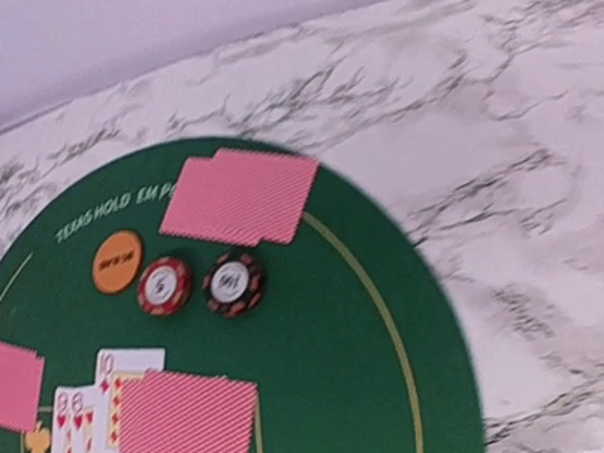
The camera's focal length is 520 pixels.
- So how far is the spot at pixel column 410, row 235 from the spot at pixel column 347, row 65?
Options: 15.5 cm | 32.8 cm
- 15.5 cm
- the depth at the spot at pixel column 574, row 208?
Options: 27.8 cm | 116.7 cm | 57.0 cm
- 27.8 cm
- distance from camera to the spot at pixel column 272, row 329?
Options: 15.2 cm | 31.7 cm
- 31.7 cm
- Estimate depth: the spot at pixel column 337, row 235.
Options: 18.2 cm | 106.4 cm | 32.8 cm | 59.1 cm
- 32.8 cm
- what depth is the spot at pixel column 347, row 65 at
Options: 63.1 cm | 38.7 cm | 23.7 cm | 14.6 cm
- 38.7 cm
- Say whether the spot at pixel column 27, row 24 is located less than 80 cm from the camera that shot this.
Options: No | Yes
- Yes
